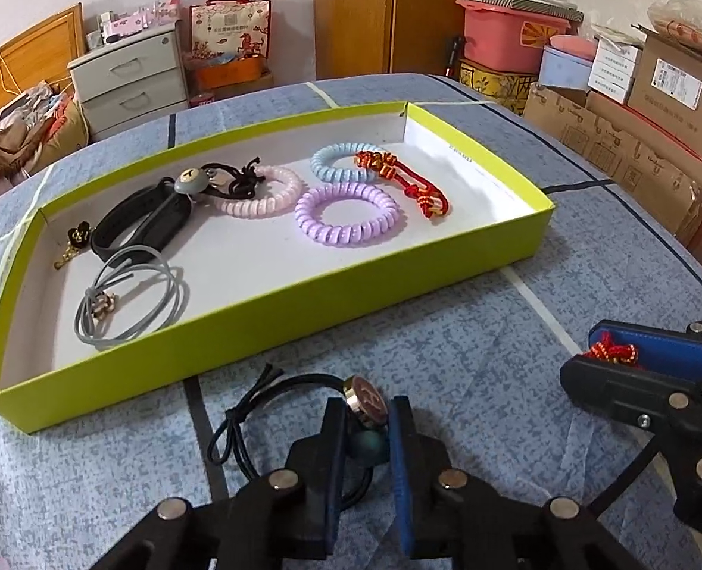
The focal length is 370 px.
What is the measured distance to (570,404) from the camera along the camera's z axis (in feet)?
0.399

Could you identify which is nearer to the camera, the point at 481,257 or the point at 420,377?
the point at 420,377

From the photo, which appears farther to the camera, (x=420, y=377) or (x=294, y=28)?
(x=294, y=28)

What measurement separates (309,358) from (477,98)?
0.362 metres

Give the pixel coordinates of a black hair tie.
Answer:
(273,389)

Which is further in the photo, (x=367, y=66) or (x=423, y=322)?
(x=367, y=66)

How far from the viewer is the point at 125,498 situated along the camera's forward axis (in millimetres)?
97

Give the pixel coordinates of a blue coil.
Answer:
[342,161]

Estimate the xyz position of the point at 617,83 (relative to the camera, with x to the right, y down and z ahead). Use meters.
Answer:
(0.627, -0.505, 0.606)

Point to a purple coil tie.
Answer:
(348, 213)

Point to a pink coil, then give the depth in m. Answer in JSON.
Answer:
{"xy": [267, 202], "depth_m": 0.195}

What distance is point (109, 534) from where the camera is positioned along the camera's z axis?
0.086 meters

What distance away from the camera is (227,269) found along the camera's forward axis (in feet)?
0.559

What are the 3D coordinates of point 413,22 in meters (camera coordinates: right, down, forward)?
(0.172, -0.777, 0.865)

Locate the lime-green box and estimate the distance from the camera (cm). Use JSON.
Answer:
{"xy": [264, 316], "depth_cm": 12.4}

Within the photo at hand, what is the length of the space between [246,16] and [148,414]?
1.632m

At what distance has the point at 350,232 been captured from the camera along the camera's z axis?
0.579 feet

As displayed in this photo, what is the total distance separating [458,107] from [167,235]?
30.0 centimetres

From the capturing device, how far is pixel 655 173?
439 millimetres

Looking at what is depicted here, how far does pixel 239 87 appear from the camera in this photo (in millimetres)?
1352

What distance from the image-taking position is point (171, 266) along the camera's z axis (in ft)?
0.571

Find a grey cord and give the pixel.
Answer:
[133,298]

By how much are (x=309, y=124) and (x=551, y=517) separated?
249 mm
